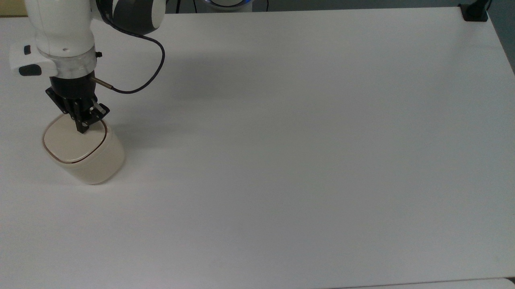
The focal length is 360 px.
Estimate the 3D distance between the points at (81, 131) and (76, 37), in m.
0.256
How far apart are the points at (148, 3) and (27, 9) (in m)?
0.168
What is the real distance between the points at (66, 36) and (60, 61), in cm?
4.8
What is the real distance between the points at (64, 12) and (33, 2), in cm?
4.0
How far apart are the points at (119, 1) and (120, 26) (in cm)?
4.7
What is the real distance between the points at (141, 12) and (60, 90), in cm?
20.6
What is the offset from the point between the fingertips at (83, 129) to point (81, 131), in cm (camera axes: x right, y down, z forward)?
0.3, 0.5, -1.4
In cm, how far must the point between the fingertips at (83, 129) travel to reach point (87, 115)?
5.5
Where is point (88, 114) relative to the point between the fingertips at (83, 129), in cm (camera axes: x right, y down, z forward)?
2.9, -2.7, -3.9
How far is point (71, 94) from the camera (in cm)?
63.5
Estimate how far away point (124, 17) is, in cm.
57.8
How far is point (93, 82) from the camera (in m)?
0.655
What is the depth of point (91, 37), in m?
0.585
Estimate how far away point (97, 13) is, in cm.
58.9
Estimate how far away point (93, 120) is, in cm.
70.3
